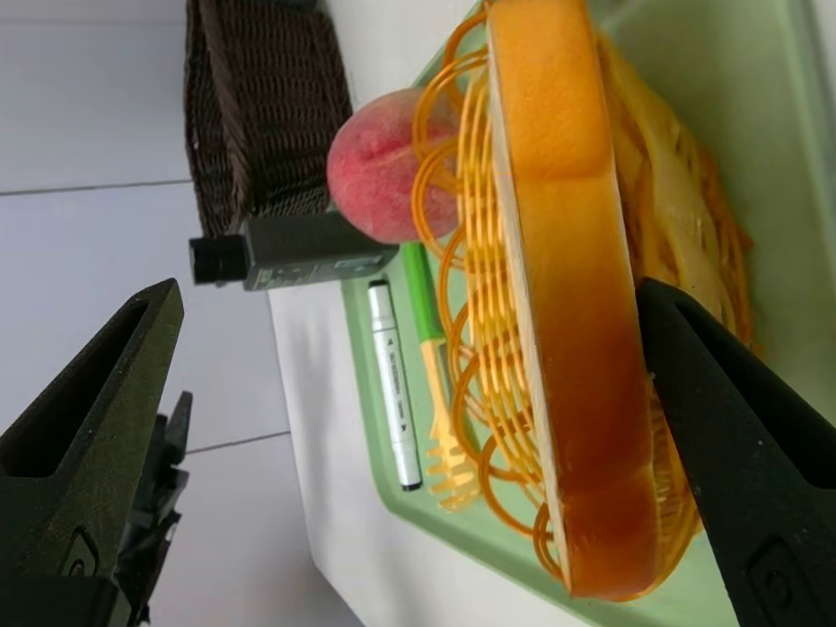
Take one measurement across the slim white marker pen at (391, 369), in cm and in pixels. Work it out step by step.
Physical size ≈ 14.9 cm
Opposite edges: (376, 281), (412, 489)
Size in pixels = √((412 − 376)² + (489 − 281)²) = 211 px
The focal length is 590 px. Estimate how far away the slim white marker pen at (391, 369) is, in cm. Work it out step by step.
Depth = focal length × physical size / size in pixels = 590 × 14.9 / 211 = 41.7 cm
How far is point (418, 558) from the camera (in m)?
0.445
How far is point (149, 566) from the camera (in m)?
0.506
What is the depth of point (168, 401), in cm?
86.3
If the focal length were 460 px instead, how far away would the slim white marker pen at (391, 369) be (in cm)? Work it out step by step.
Depth = focal length × physical size / size in pixels = 460 × 14.9 / 211 = 32.5 cm
